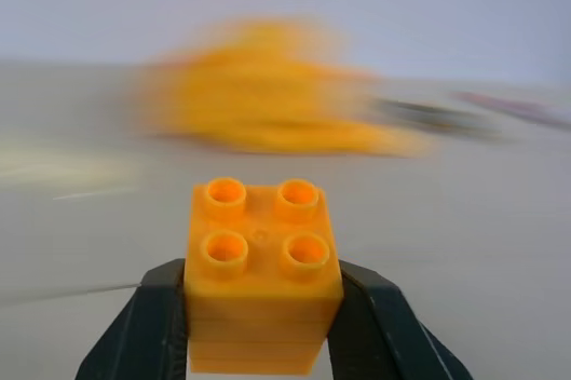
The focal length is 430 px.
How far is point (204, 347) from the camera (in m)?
0.10
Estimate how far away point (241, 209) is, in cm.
9.3
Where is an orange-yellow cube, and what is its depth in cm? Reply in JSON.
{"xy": [260, 275], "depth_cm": 8.4}
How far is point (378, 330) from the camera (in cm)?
6.7
